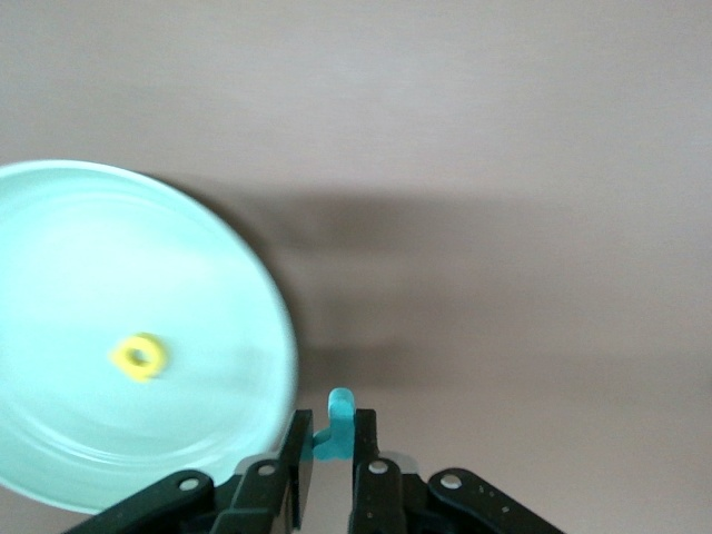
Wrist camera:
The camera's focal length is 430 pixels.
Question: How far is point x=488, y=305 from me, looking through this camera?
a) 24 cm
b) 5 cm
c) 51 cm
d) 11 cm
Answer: a

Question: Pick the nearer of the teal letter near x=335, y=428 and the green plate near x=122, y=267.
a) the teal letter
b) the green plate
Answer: a

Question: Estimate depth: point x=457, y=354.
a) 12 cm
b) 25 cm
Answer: b

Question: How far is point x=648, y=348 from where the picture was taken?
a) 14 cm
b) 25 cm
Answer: b

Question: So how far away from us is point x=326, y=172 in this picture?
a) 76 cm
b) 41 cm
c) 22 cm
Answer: c

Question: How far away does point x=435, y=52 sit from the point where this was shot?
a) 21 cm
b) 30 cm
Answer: a

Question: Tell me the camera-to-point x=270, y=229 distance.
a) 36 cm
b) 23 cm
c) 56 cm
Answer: b

